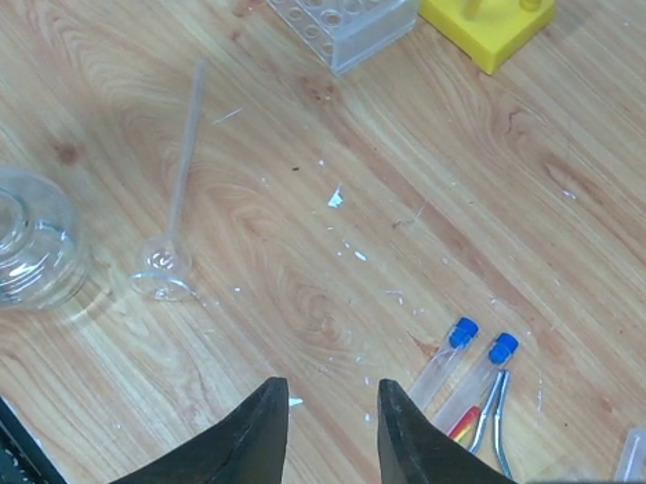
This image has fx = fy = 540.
From this vantage point, how far off is the blue-capped test tube located at (464, 333)? 32.0 cm
The blue-capped test tube located at (464, 333): left or right of the hand? right
